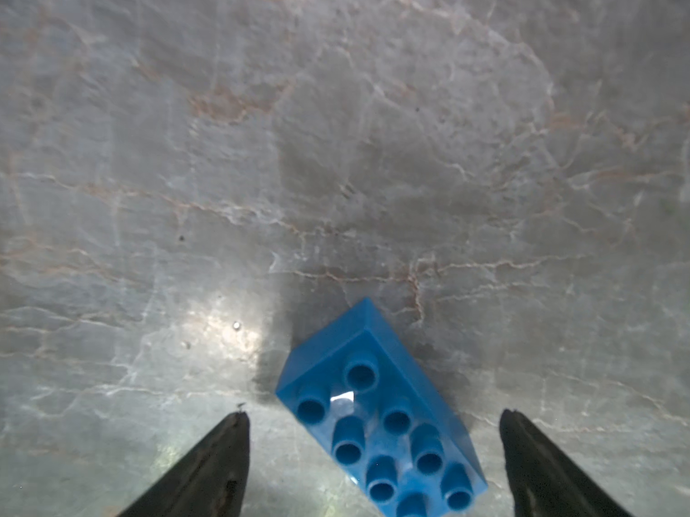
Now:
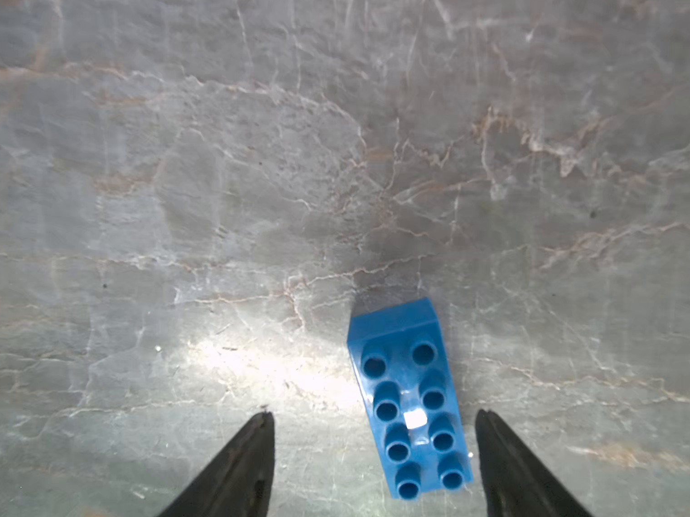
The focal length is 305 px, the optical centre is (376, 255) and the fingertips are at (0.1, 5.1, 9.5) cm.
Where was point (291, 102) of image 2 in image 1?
[475, 34]
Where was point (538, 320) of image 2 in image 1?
[686, 347]
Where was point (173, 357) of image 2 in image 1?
[253, 338]
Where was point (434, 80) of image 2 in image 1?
[656, 39]
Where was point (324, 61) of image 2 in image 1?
out of view
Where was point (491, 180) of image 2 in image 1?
[685, 176]
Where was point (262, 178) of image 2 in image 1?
[414, 128]
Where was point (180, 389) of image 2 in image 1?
[254, 377]
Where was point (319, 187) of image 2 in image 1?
[483, 152]
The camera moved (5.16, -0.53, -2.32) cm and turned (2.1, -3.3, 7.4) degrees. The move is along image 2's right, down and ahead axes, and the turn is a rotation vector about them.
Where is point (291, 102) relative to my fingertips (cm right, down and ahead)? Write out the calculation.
Match in image 1: (475, 34)
Lens distortion: small
With the camera's turn undone = (475, 34) rotated by (-2.1, 3.3, -7.4) degrees = (463, 35)
Shift in x = 463 - 291 = 172 px
Pixels from centre = 463 - 376 = 87 px
Depth = (focal length * move right - pixels from centre * move ahead) / shift = (305 * 5.16 - 87 * (-2.32)) / 172 = (1573.8 - (-201.84)) / 172 = 1775.64 / 172 = 10.3 cm
Right of the camera ≈ -2.9 cm
Down from the camera ≈ -4.8 cm
From the fingertips = (right, down, depth) - fingertips = (-2.9, -4.8, 10.3) - (0.1, 5.1, 9.5) = (-3.0, -9.9, 0.8) cm
Between the fingers? no
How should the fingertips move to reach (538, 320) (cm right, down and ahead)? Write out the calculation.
Match in image 1: (686, 347)
Lens distortion: small
With the camera's turn undone = (686, 347) rotated by (-2.1, 3.3, -7.4) degrees = (738, 321)
Shift in x = 738 - 538 = 200 px
Pixels from centre = 738 - 376 = 362 px
Depth = (focal length * move right - pixels from centre * move ahead) / shift = (305 * 5.16 - 362 * (-2.32)) / 200 = (1573.8 - (-839.84)) / 200 = 2413.64 / 200 = 12.1 cm
Right of the camera ≈ 6.4 cm
Down from the camera ≈ 2.4 cm
From the fingertips = (right, down, depth) - fingertips = (6.4, 2.4, 12.1) - (0.1, 5.1, 9.5) = (6.3, -2.7, 2.6) cm
Between the fingers? no
